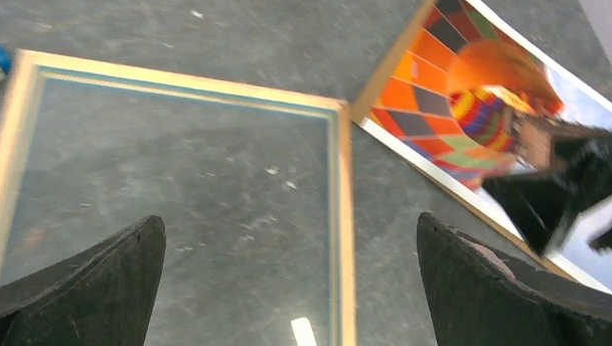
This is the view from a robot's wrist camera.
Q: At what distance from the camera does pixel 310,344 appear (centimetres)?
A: About 41.9 centimeters
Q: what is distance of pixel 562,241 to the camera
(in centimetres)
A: About 29.6 centimeters
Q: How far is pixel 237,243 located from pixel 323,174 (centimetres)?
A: About 12.2 centimeters
